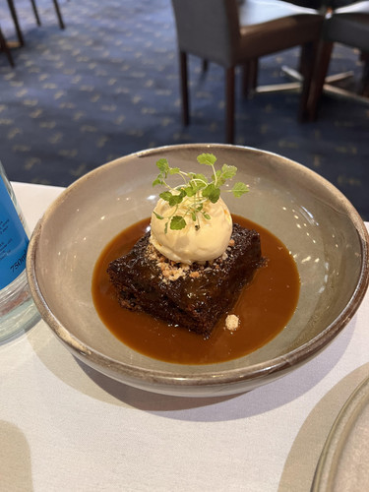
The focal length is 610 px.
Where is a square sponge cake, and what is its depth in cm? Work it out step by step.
Location: (186, 282)
Edges: (115, 290), (255, 271)
Span in the image = sqrt((255 - 115)^2 + (290 - 271)^2) = 141 px
True span ≈ 8.9 cm
Distance from the camera = focal length * true span / span in the image = 610 * 8.9 / 141 = 38.5 cm
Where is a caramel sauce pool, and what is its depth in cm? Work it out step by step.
Location: (221, 343)
Edges: (97, 312), (296, 302)
Span in the image = sqrt((296 - 97)^2 + (312 - 302)^2) = 199 px
True span ≈ 12.3 cm
Distance from the camera = focal length * true span / span in the image = 610 * 12.3 / 199 = 37.7 cm
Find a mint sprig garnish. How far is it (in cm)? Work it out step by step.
Location: (194, 191)
Edges: (153, 212), (236, 169)
Span in the image = sqrt((236 - 153)^2 + (212 - 169)^2) = 93 px
True span ≈ 5.8 cm
Distance from the camera = focal length * true span / span in the image = 610 * 5.8 / 93 = 38.0 cm
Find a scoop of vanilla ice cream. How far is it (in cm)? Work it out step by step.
Location: (193, 236)
Edges: (151, 237), (231, 229)
Span in the image = sqrt((231 - 151)^2 + (237 - 229)^2) = 80 px
True span ≈ 5.1 cm
Distance from the camera = focal length * true span / span in the image = 610 * 5.1 / 80 = 38.9 cm
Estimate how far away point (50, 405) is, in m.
0.349
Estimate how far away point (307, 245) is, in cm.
41.3
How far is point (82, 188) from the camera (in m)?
0.433
